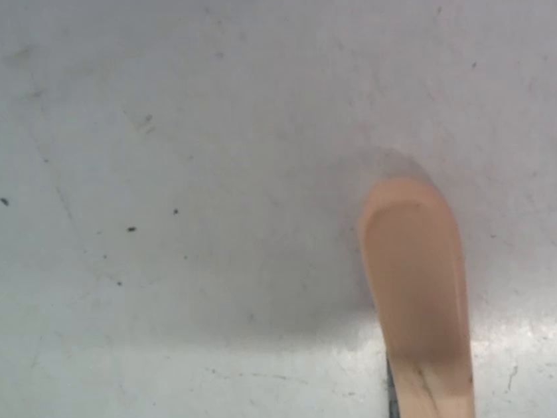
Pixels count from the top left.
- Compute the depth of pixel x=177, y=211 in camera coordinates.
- The distance between the lens and pixel x=177, y=211 is 0.113 m.
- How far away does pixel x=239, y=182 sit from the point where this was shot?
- The camera is separated from pixel x=239, y=182 by 0.108 m.
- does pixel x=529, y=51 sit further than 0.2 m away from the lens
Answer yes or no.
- no
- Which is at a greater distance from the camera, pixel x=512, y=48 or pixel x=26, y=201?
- In terms of distance to the camera, between pixel x=512, y=48 and pixel x=26, y=201 the larger belongs to pixel x=26, y=201.
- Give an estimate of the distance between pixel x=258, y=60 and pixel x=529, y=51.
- Measured point to point, pixel x=258, y=60 and pixel x=529, y=51 are 0.057 m apart.
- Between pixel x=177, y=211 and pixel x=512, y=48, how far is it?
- The vector from pixel x=512, y=48 to pixel x=177, y=211 has a length of 0.082 m.
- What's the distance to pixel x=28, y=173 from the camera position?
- From where the picture was taken, pixel x=28, y=173 is about 0.118 m away.
